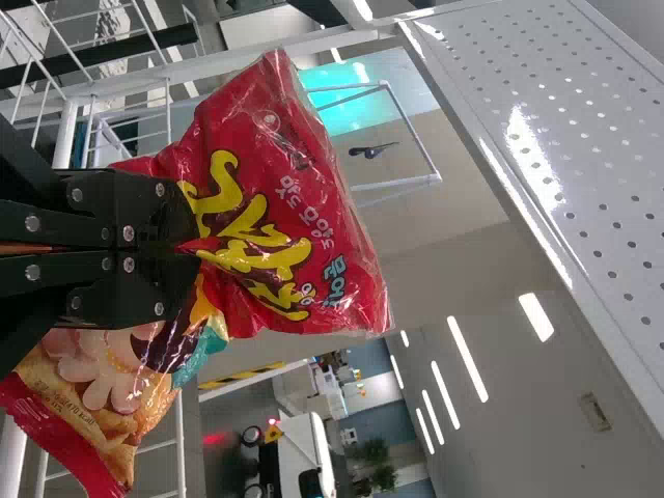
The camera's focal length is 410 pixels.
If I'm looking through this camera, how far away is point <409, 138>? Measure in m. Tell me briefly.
Its depth is about 1.76 metres.

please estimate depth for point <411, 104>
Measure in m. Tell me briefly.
It's about 1.94 metres away.

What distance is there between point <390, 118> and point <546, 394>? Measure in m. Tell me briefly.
Close to 2.97 metres.

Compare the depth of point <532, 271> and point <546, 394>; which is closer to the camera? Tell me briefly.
Pretty sure it's point <532, 271>.

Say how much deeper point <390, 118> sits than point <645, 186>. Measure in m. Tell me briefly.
1.57 metres, approximately.

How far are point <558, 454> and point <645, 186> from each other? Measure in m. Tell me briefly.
About 4.24 metres apart.

